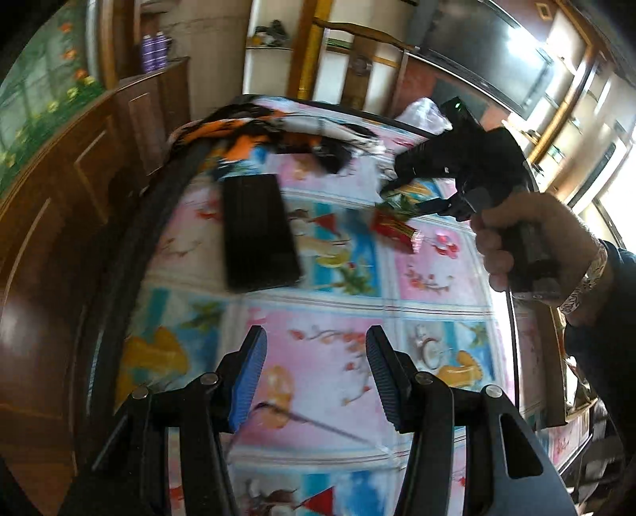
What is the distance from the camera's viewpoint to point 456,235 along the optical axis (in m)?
0.326

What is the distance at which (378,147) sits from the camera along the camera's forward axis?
1.244ft

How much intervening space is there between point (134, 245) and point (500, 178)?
14.01 inches

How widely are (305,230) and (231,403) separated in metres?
0.223

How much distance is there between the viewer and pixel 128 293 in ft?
0.607

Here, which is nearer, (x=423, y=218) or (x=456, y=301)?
(x=456, y=301)

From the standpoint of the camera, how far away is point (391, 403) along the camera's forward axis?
0.257 feet

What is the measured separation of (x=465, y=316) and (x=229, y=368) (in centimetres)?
27.2

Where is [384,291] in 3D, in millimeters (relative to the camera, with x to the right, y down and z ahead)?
(71, 25, 249)

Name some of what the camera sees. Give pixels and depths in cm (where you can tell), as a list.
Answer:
- wooden cabinet (60, 199)
- white plastic bag (421, 111): 114.1 cm
- black flat tray (258, 234): 24.9 cm

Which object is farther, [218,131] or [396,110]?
[396,110]

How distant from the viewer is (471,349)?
0.229m

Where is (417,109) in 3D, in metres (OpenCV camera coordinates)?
(0.603, -0.943, 1.145)

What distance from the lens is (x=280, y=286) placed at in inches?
9.02

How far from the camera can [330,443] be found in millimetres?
161

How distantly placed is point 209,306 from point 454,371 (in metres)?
0.254

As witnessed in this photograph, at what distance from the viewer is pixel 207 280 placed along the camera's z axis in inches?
8.51

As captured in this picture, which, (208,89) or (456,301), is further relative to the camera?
(208,89)
